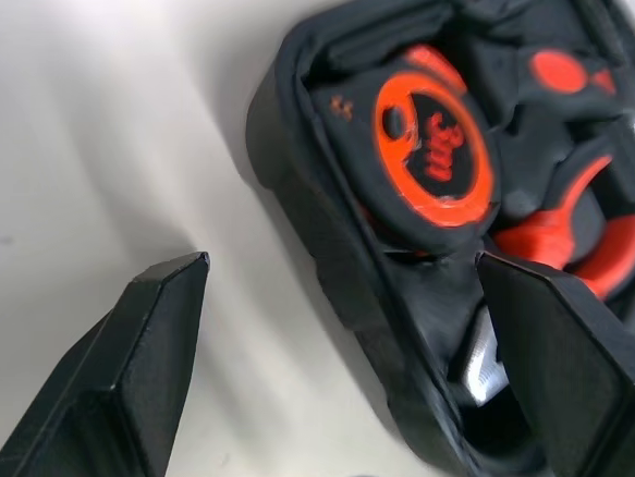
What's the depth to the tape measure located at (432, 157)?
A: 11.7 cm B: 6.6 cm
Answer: A
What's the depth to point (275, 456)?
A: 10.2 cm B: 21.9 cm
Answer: A
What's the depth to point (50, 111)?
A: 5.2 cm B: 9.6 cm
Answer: B
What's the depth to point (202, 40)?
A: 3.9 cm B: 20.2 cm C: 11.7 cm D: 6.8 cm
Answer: C
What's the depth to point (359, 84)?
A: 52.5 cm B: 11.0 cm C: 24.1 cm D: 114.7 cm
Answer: B
